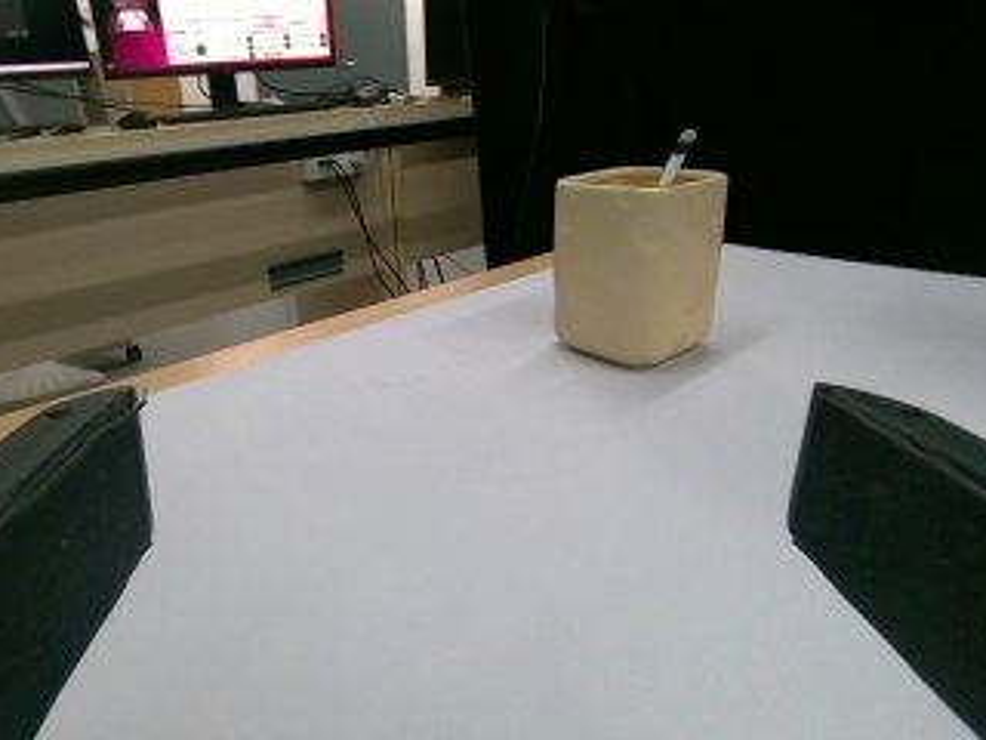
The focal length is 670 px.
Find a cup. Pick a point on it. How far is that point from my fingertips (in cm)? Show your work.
Where the fingertips would meet: pixel (452, 414), depth ~ 11.4 cm
Cup: pixel (636, 226), depth ~ 37.3 cm
Forward = object depth - fingertip depth = 37.3 - 11.4 = 25.9 cm
Right of the fingertips ~ 12.5 cm
Down from the fingertips ~ -8.8 cm
Distance = sqrt(forward**2 + right**2 + down**2) = sqrt(25.9**2 + 12.5**2 + (-8.8)**2) = 30.1 cm
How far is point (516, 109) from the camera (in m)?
1.470
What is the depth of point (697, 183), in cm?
37.7
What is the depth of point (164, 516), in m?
0.302
